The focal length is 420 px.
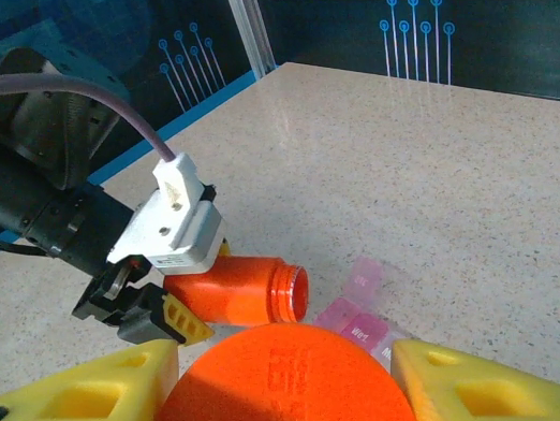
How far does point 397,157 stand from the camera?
53.7cm

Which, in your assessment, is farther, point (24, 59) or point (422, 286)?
point (422, 286)

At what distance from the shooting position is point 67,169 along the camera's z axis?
260 millimetres

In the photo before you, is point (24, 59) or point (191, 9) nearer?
point (24, 59)

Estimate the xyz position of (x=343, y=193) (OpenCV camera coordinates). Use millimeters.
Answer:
(78, -20, 514)

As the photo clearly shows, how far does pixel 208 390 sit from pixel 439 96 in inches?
24.67

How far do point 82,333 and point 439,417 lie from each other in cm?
47.3

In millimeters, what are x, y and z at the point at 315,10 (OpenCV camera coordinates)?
(64, -357, 742)

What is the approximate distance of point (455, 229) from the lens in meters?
0.424

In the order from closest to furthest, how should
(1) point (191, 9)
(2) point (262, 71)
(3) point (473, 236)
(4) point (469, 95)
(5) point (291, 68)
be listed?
(3) point (473, 236)
(4) point (469, 95)
(1) point (191, 9)
(5) point (291, 68)
(2) point (262, 71)

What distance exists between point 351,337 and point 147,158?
20.43 inches

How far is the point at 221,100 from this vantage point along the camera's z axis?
858 mm

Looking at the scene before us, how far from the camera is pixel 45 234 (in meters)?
0.276

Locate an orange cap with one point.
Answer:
(279, 389)

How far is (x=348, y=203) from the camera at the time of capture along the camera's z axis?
0.498 meters

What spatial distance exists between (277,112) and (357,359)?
670 millimetres

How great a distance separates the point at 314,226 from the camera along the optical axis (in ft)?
1.592

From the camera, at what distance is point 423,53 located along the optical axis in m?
0.636
